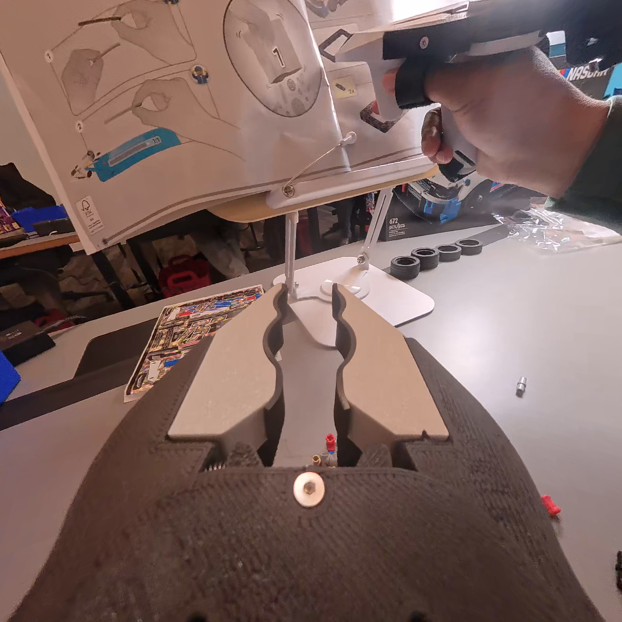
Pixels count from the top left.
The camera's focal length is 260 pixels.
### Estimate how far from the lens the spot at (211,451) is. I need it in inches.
2.4 inches

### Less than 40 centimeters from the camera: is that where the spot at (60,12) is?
yes

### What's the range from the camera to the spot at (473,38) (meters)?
0.157 meters

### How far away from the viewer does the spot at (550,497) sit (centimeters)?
15.2 centimeters

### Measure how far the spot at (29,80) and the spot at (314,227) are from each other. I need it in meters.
2.015 meters

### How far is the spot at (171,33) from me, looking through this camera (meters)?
0.185 meters

